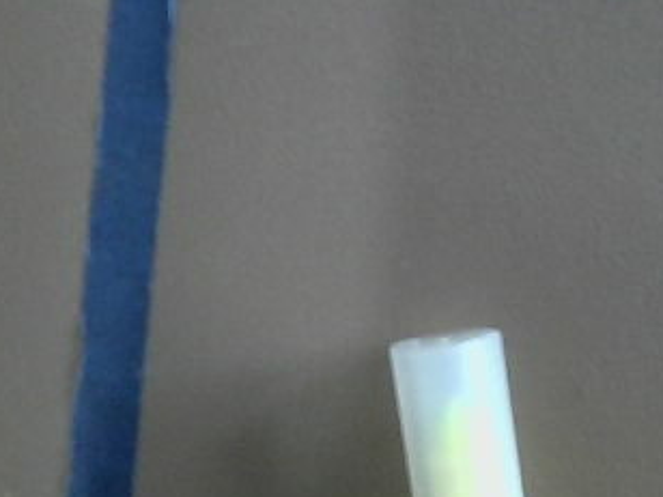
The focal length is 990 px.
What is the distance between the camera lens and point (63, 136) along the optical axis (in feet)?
0.50

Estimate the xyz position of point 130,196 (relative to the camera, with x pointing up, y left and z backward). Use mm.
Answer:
(7, 29, -151)

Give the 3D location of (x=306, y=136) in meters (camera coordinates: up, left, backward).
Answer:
(0.016, 0.003, -0.147)

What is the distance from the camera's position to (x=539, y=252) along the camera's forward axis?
142 millimetres

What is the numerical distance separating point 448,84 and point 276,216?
0.103 ft

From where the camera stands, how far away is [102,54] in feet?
0.49

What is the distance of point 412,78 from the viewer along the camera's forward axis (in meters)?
0.14

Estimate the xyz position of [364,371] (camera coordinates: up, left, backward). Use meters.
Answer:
(-0.018, -0.005, -0.146)

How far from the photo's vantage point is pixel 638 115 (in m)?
0.14

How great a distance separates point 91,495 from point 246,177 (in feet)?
0.17

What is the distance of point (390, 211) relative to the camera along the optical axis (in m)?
0.14

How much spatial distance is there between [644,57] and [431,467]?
66 millimetres

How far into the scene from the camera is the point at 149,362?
5.94 inches

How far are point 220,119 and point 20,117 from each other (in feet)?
0.10

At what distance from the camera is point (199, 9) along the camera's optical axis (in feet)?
0.49

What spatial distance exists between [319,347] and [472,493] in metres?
0.03

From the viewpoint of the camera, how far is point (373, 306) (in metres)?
0.15
